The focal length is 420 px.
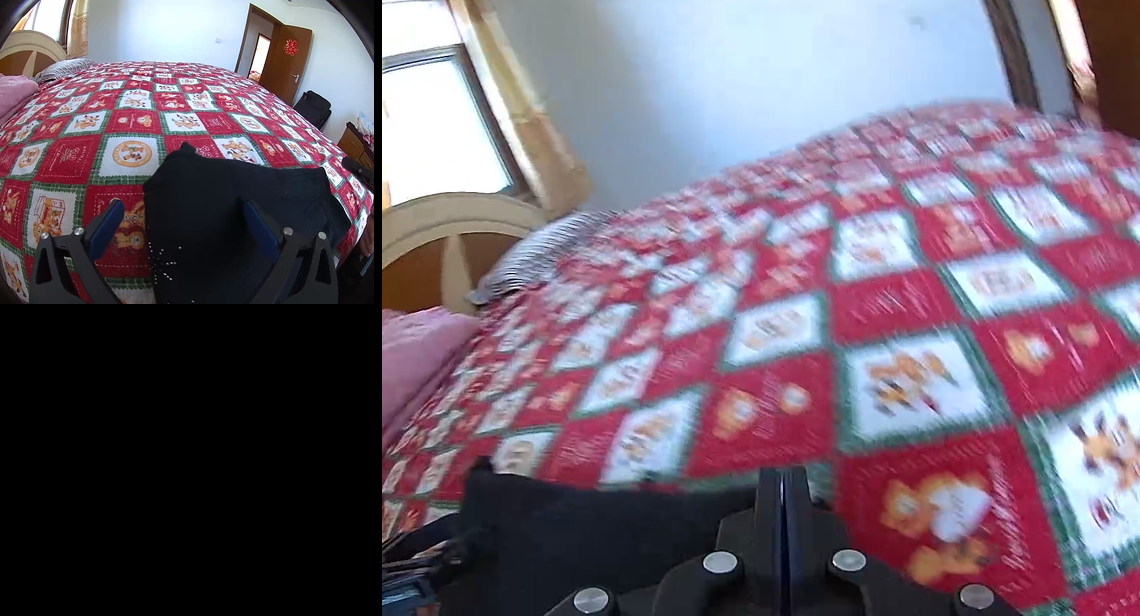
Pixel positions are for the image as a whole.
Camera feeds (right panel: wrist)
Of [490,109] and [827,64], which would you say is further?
[827,64]

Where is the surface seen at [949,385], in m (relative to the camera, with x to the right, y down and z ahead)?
(0.108, 0.042, 0.217)

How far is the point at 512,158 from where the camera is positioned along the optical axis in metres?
1.76

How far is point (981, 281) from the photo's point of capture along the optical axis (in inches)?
11.64

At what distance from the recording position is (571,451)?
31.9cm

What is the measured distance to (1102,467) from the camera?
0.410 ft

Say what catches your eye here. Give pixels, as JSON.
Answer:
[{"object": "pants", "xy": [594, 533]}, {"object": "curtained window", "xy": [439, 116]}]

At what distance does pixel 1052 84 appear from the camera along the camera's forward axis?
2887 mm

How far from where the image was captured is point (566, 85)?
2144 mm

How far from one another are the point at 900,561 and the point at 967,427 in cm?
7.8

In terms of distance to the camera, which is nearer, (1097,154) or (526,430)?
(526,430)

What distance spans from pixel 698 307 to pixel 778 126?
2067 millimetres

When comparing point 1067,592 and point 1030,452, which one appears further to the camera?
point 1030,452

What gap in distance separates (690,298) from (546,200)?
168.8 centimetres

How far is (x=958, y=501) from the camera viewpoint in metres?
0.15

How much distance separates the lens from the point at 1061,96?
2.94 meters

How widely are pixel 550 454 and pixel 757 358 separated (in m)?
0.21

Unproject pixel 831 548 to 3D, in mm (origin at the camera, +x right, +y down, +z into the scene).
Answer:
(15, 51, 76)
